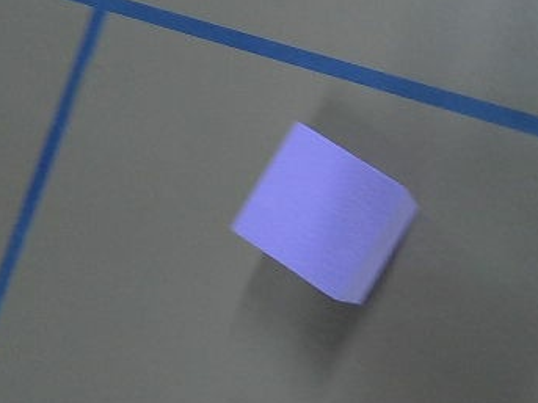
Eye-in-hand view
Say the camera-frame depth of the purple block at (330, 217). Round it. around 0.33m
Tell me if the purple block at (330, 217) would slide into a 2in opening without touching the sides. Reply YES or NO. NO
